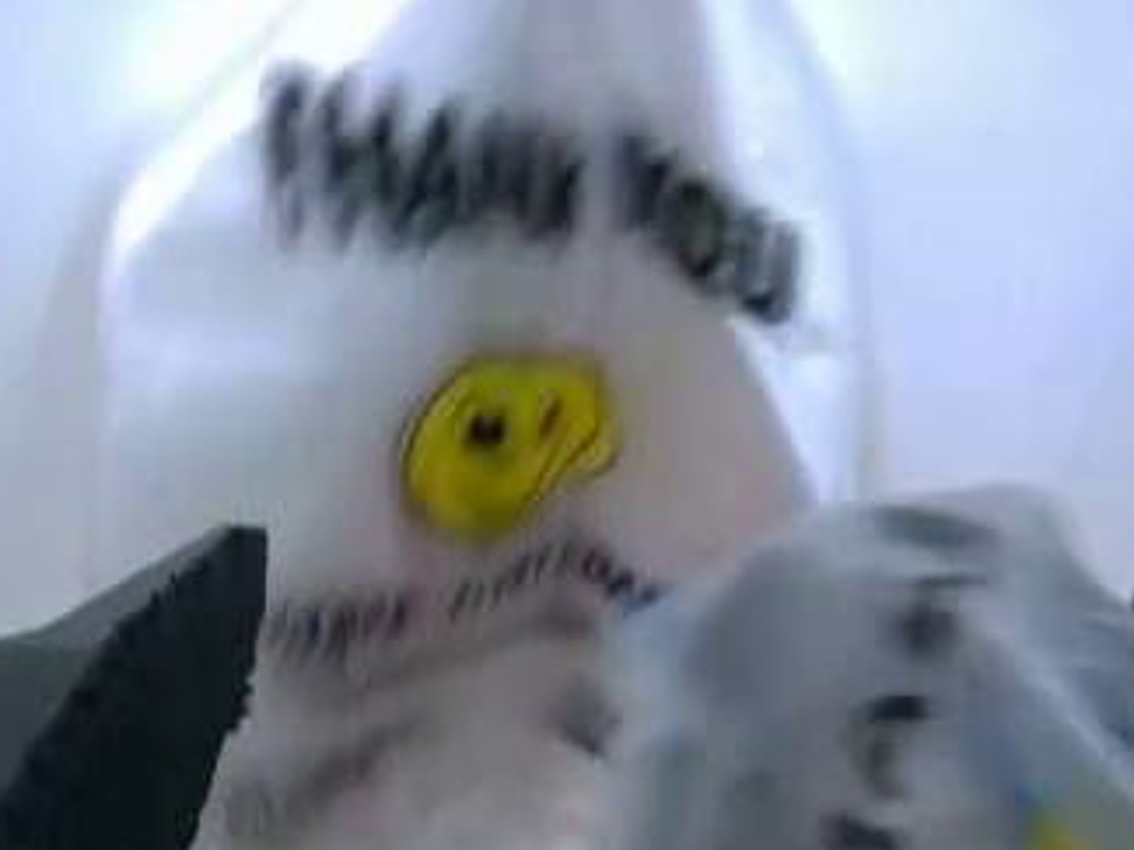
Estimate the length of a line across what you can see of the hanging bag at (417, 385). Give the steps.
Physical size ≈ 29.5 cm
Edge pixels: (104, 412), (857, 348)
Size in pixels = √((857 - 104)² + (412 - 348)²) = 756 px
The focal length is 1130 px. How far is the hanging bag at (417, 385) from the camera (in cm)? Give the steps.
Depth = focal length × physical size / size in pixels = 1130 × 29.5 / 756 = 44.1 cm
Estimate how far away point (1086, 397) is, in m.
0.666
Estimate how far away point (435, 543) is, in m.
0.463
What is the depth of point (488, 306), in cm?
43.5
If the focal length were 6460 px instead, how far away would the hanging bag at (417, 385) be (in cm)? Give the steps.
Depth = focal length × physical size / size in pixels = 6460 × 29.5 / 756 = 252.1 cm
